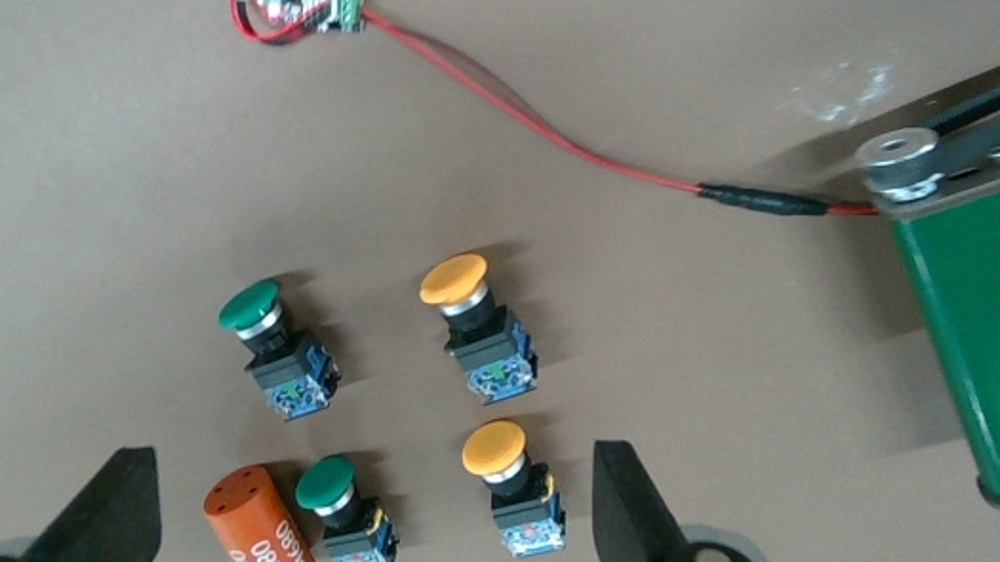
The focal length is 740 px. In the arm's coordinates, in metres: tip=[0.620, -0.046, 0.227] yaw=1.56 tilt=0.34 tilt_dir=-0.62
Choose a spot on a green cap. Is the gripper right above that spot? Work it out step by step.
Green cap: at (254, 301)
Where the gripper would land: (498, 139)
Offset right in the image: about -0.134 m
Offset up in the image: about -0.095 m
Image right, in the arm's axes = (cos(yaw), sin(yaw)) = (cos(1.56), sin(1.56)) = (0.011, 1.000)
Image up, in the arm's axes = (-sin(yaw), cos(yaw)) = (-1.000, 0.011)
Move = offset right * image right + offset up * image up = -0.134 * (0.011, 1.000) + (-0.095) * (-1.000, 0.011) = (0.094, -0.135) m
Target = tip + move = (0.620, -0.046) + (0.094, -0.135) = (0.714, -0.181) m
Length of the move = sqrt(0.094^2 + (-0.135)^2) = 0.165 m
Lined up (within 0.02 m)? 0.165 >= 0.02, so no
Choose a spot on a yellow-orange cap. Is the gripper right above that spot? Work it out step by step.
Yellow-orange cap: at (452, 279)
Where the gripper would land: (498, 139)
Offset right in the image: about -0.021 m
Offset up in the image: about -0.071 m
Image right, in the arm's axes = (cos(yaw), sin(yaw)) = (cos(1.56), sin(1.56)) = (0.011, 1.000)
Image up, in the arm's axes = (-sin(yaw), cos(yaw)) = (-1.000, 0.011)
Move = offset right * image right + offset up * image up = -0.021 * (0.011, 1.000) + (-0.071) * (-1.000, 0.011) = (0.071, -0.022) m
Target = tip + move = (0.620, -0.046) + (0.071, -0.022) = (0.691, -0.068) m
Length of the move = sqrt(0.071^2 + (-0.022)^2) = 0.074 m
Lined up (within 0.02 m)? 0.074 >= 0.02, so no
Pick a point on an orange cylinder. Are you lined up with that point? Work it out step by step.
Orange cylinder: at (250, 517)
Where the gripper would land: (498, 139)
Offset right in the image: about -0.146 m
Offset up in the image: about -0.243 m
Image right, in the arm's axes = (cos(yaw), sin(yaw)) = (cos(1.56), sin(1.56)) = (0.011, 1.000)
Image up, in the arm's axes = (-sin(yaw), cos(yaw)) = (-1.000, 0.011)
Move = offset right * image right + offset up * image up = -0.146 * (0.011, 1.000) + (-0.243) * (-1.000, 0.011) = (0.241, -0.149) m
Target = tip + move = (0.620, -0.046) + (0.241, -0.149) = (0.861, -0.195) m
Length of the move = sqrt(0.241^2 + (-0.149)^2) = 0.283 m
Lined up (within 0.02 m)? 0.283 >= 0.02, so no
